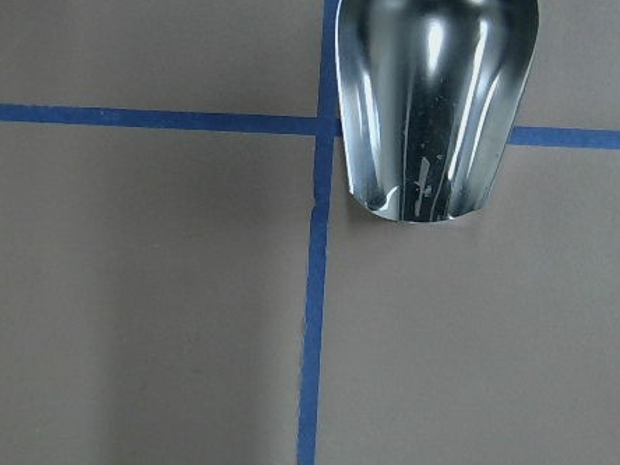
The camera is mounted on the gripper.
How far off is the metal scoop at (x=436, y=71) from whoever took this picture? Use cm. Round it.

32 centimetres

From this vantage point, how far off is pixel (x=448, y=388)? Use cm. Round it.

36 centimetres

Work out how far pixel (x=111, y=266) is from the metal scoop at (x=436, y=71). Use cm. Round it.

20 centimetres

